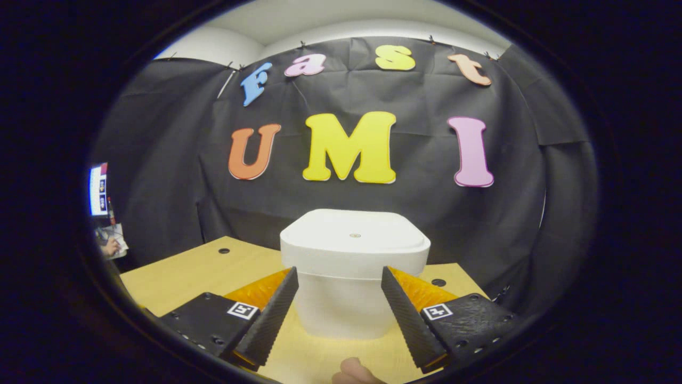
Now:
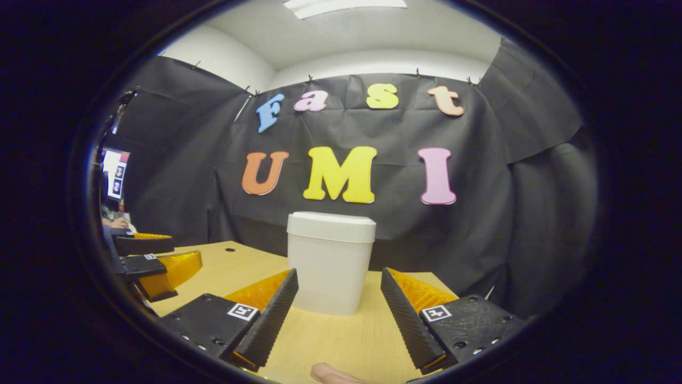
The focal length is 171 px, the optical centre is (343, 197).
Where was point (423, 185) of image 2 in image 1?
[457, 161]
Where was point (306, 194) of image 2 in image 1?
[306, 174]
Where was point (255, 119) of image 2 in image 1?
[239, 93]
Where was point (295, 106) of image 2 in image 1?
[286, 72]
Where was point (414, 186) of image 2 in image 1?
[446, 162]
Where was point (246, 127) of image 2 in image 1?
[230, 104]
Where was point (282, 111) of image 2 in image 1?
[270, 79]
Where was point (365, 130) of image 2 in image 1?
[378, 93]
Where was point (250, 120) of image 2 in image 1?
[233, 96]
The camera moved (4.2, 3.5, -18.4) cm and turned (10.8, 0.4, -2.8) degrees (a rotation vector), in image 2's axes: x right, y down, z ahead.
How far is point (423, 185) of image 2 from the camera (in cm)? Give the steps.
Match in image 1: (457, 161)
Lens distortion: too large to triangulate
Estimated depth ~ 68.9 cm
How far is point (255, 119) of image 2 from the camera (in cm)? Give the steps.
Match in image 1: (239, 93)
Lens distortion: too large to triangulate
Estimated depth ~ 102.6 cm
